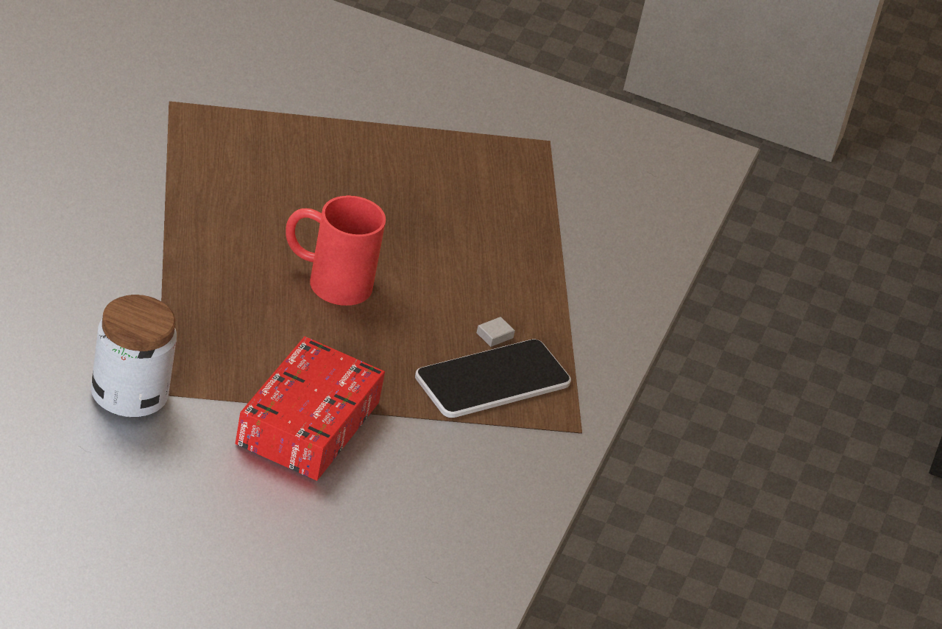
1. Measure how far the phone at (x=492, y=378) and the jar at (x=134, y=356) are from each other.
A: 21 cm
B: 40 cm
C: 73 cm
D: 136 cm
B: 40 cm
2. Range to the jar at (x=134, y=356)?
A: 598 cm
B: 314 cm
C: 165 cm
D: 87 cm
B: 314 cm
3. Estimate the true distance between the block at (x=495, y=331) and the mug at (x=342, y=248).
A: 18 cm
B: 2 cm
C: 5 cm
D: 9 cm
A: 18 cm
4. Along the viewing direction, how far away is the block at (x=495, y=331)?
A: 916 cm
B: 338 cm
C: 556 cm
B: 338 cm
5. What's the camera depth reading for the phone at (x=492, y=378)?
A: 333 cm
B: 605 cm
A: 333 cm
